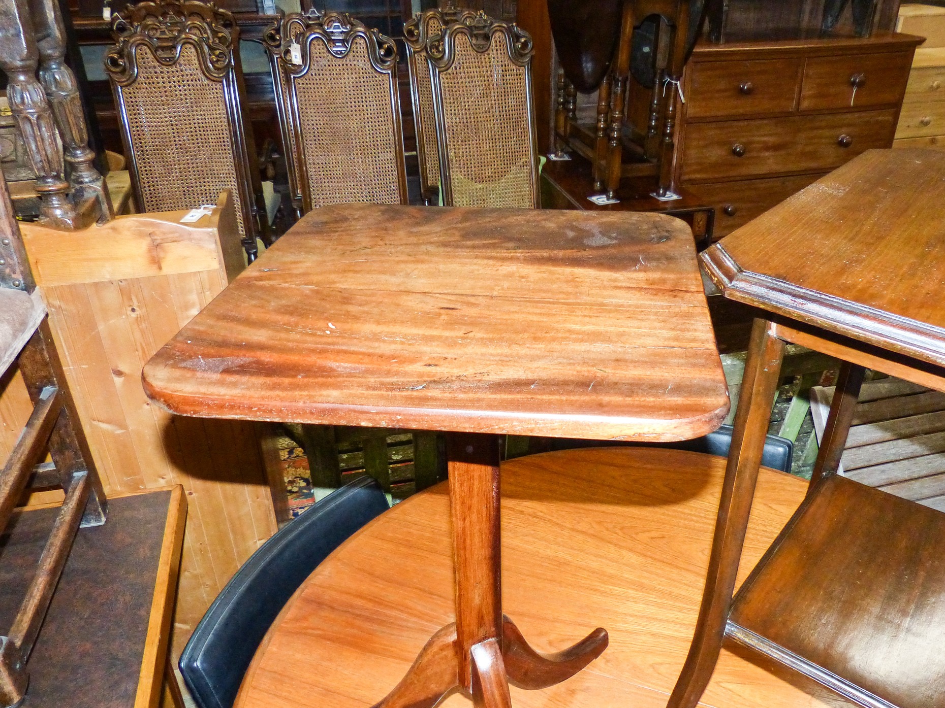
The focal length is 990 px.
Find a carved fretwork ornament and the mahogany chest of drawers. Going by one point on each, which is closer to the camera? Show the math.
Carved fretwork ornament: pixel (329, 33), depth: about 287.3 cm
Mahogany chest of drawers: pixel (785, 116), depth: about 371.1 cm
Comparison: 287.3 < 371.1
Closer to the camera: carved fretwork ornament
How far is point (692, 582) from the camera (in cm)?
178.6
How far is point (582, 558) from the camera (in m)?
1.831
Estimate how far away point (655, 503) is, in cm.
193.8
